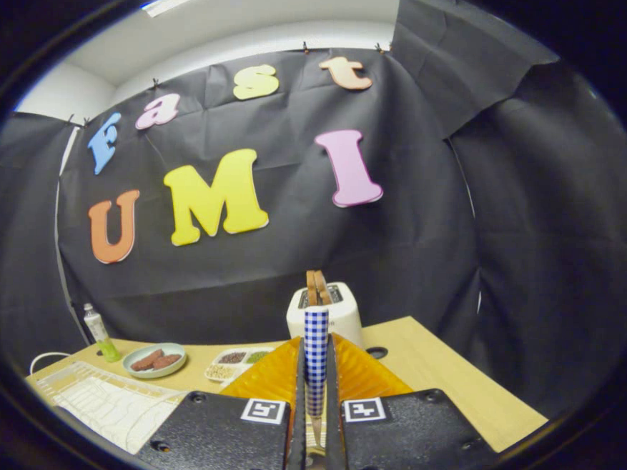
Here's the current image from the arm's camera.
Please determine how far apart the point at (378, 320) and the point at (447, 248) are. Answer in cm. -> Looks like 35.6 centimetres.
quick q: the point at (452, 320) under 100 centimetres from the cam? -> yes
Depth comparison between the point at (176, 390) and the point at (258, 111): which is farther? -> Looks like the point at (258, 111).
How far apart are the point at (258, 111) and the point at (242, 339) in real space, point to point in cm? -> It's about 90.8 centimetres.
